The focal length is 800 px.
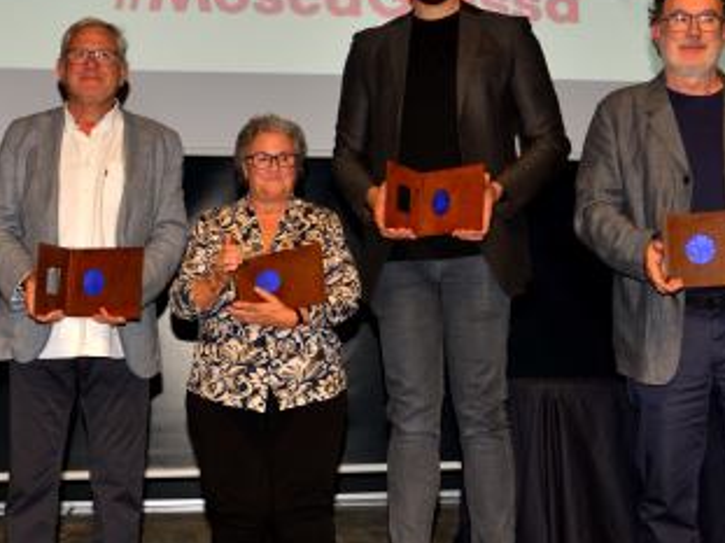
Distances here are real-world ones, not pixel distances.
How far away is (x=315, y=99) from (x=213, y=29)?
1.80 ft

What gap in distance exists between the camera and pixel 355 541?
10.7 ft

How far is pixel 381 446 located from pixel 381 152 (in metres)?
1.94

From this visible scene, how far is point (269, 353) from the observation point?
2.16 metres

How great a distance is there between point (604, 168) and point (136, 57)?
212 cm

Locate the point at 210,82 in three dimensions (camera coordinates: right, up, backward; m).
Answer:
(-0.68, 0.84, -3.52)

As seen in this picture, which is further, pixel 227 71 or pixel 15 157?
pixel 227 71

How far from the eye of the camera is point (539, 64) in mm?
2437

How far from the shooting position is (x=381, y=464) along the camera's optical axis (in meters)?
3.85

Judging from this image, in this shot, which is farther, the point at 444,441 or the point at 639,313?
the point at 444,441

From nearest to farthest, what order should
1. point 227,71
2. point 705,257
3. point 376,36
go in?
point 705,257 < point 376,36 < point 227,71

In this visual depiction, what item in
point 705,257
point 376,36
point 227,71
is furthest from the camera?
point 227,71

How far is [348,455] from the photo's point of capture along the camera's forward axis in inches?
152

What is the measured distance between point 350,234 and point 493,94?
66.0 inches

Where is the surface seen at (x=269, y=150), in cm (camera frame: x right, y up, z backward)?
(-27, 34, -225)

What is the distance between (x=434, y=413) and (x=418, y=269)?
0.41 m

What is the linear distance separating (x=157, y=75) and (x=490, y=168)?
1811 millimetres

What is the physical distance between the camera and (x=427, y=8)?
2422mm

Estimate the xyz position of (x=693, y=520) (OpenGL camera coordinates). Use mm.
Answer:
(878, -668, -2210)

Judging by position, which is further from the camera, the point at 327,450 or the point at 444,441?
the point at 444,441

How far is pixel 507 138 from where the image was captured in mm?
2462

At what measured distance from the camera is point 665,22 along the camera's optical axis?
91.9 inches

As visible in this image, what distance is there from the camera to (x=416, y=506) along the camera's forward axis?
87.9 inches
